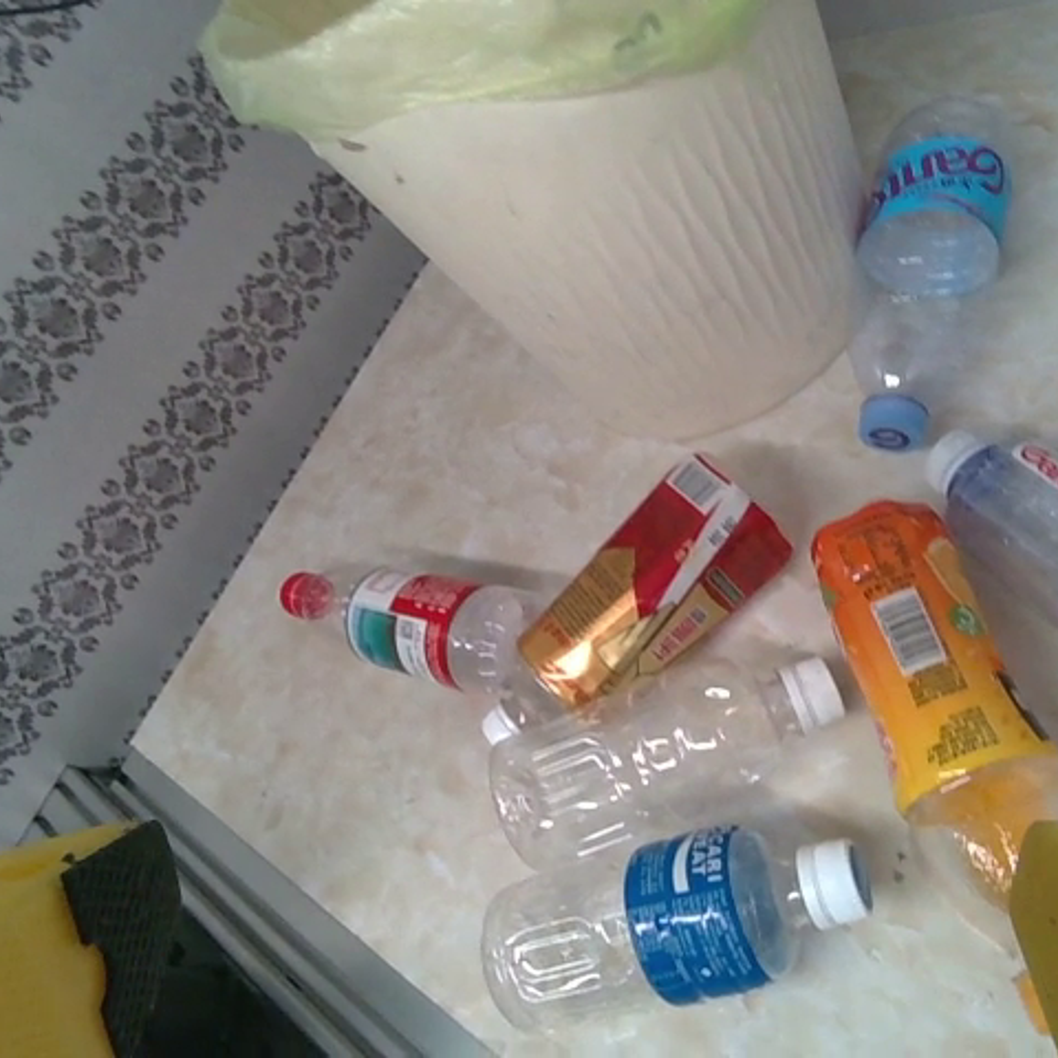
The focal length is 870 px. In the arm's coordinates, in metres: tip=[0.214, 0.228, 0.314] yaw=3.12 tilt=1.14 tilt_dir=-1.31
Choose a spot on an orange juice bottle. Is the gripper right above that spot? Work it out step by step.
Orange juice bottle: pixel (977, 770)
Spot straight below the gripper: (1029, 1053)
Gap right in the image ≈ 0.014 m, ignoring height (the point only appears left of the landing spot because of the viewpoint)
Gap up in the image ≈ 0.082 m
Image right, in the arm's axes = (cos(yaw), sin(yaw)) = (cos(3.12), sin(3.12)) = (-1.000, 0.022)
Image up, in the arm's axes = (-sin(yaw), cos(yaw)) = (-0.022, -1.000)
Move = gap right * image right + gap up * image up = 0.014 * (-1.000, 0.022) + 0.082 * (-0.022, -1.000) = (-0.016, -0.082) m
Target = tip + move = (0.214, 0.228) + (-0.016, -0.082) = (0.198, 0.146) m
Distance to move = sqrt((-0.016)^2 + (-0.082)^2) = 0.084 m
Lined up (within 0.02 m)? 0.084 >= 0.02, so no
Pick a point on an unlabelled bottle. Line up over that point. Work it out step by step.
Unlabelled bottle: pixel (580, 787)
Spot straight below the gripper: (1029, 1053)
Gap right in the image ≈ -0.147 m
Gap up in the image ≈ 0.105 m
Image right, in the arm's axes = (cos(yaw), sin(yaw)) = (cos(3.12), sin(3.12)) = (-1.000, 0.022)
Image up, in the arm's axes = (-sin(yaw), cos(yaw)) = (-0.022, -1.000)
Move = gap right * image right + gap up * image up = -0.147 * (-1.000, 0.022) + 0.105 * (-0.022, -1.000) = (0.145, -0.108) m
Target = tip + move = (0.214, 0.228) + (0.145, -0.108) = (0.359, 0.120) m
Distance to move = sqrt(0.145^2 + (-0.108)^2) = 0.181 m
Lined up before the move (within 0.02 m)? 0.181 >= 0.02, so no
